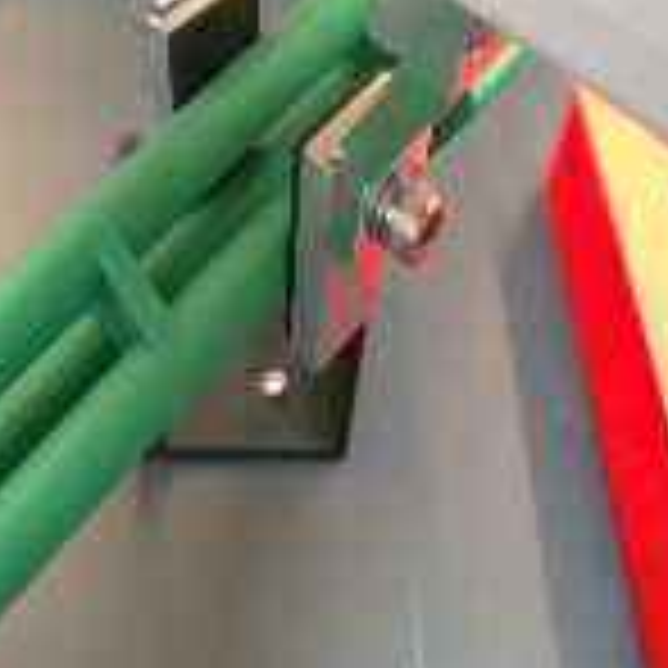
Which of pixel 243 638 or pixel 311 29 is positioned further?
pixel 243 638

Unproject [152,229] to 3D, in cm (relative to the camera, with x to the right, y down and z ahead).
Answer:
(-3.3, -1.4, 12.7)

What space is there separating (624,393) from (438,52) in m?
0.22

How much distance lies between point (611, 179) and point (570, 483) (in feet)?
0.34

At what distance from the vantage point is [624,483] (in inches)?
11.90

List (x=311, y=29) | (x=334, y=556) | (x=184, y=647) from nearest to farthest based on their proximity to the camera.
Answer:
(x=311, y=29) → (x=184, y=647) → (x=334, y=556)

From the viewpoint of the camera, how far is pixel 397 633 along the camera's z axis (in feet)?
0.90

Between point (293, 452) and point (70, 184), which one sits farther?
point (70, 184)

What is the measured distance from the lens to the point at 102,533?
0.28m

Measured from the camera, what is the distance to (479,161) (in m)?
0.41

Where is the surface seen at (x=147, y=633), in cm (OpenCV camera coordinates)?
(-7.2, 8.7, 26.2)

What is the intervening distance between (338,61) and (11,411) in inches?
3.39

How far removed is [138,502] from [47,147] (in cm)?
18.5

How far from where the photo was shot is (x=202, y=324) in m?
0.13

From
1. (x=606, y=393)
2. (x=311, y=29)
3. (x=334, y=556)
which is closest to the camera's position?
(x=311, y=29)

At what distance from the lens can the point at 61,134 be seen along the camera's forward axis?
396 millimetres

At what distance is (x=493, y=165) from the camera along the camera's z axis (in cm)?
41.0

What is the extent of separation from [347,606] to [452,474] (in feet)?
0.22

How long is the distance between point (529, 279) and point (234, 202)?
25.7 centimetres

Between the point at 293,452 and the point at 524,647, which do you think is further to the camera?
the point at 293,452

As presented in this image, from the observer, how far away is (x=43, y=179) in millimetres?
376

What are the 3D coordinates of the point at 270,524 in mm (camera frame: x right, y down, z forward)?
(-26, 59, 291)

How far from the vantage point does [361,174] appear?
12.0 cm
